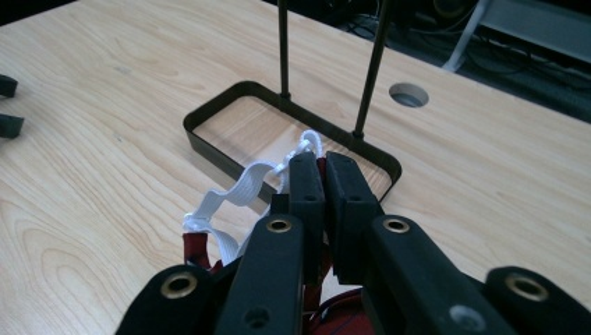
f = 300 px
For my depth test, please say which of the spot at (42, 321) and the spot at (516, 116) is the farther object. spot at (516, 116)
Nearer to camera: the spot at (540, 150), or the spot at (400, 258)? spot at (400, 258)
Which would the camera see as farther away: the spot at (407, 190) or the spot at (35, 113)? spot at (35, 113)
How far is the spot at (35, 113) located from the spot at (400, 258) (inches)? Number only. 16.7
